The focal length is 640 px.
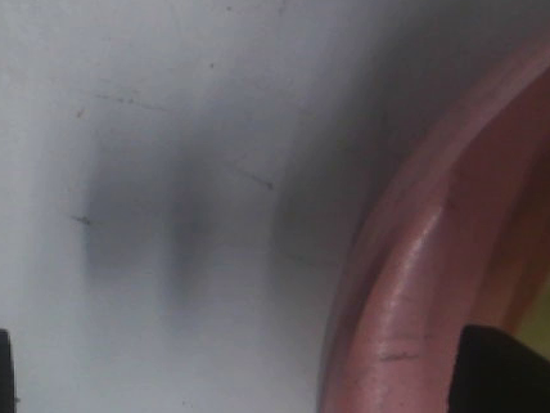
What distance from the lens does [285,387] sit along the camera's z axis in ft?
0.57

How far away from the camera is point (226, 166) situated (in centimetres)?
15.2

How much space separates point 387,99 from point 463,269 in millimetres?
44

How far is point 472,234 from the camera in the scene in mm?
154

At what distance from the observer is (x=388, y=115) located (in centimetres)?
15.1

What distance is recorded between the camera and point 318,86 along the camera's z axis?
5.80 inches

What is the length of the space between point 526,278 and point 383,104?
0.05 m

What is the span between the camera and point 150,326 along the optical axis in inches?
6.46

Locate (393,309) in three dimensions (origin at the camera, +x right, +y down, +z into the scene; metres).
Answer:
(0.029, 0.025, 0.159)

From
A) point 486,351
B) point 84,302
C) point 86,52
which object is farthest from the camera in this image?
point 84,302

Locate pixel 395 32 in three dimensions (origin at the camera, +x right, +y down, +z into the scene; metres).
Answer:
(0.026, -0.038, 0.145)

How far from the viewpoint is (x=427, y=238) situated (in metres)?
0.15

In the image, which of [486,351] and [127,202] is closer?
[486,351]

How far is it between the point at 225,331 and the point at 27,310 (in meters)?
0.05

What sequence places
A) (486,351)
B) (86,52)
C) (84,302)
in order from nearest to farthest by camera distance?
(486,351) → (86,52) → (84,302)

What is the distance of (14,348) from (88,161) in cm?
5.5

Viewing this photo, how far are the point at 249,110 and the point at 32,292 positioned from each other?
0.233 feet

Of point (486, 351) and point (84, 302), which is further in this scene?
point (84, 302)

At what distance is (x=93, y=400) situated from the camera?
17.0cm

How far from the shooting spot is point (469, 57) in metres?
0.15

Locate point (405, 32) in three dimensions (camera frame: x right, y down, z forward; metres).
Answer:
(0.029, -0.038, 0.145)

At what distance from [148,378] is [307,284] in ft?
0.16
